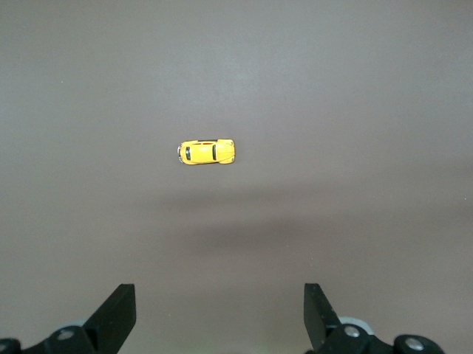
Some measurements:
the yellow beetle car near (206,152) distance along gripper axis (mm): 386
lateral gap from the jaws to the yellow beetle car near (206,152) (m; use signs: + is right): -0.051
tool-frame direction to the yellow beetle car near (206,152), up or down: up
